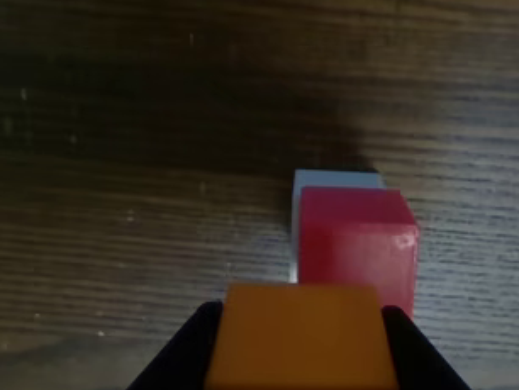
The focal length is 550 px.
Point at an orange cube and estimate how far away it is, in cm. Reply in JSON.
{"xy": [299, 382], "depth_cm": 7.3}
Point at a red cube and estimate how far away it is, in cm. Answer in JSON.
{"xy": [357, 221], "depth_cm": 12.1}
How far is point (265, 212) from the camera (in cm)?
17.2
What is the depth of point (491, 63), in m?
0.162
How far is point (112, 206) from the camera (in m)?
0.173
